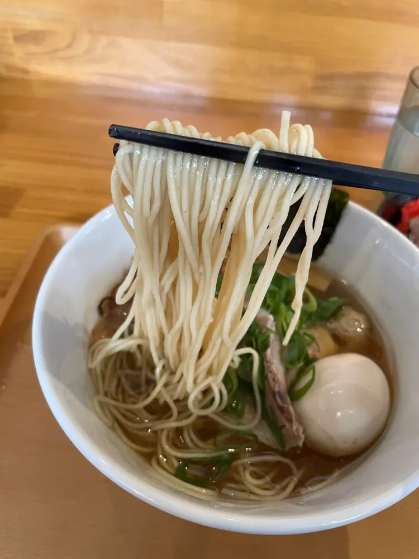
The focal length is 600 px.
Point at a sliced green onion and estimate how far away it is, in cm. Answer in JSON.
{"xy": [298, 380], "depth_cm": 28.3}
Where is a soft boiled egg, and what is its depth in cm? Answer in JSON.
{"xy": [344, 404], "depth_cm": 26.6}
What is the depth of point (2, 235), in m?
0.340
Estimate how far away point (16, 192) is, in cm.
36.6
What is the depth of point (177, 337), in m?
0.259
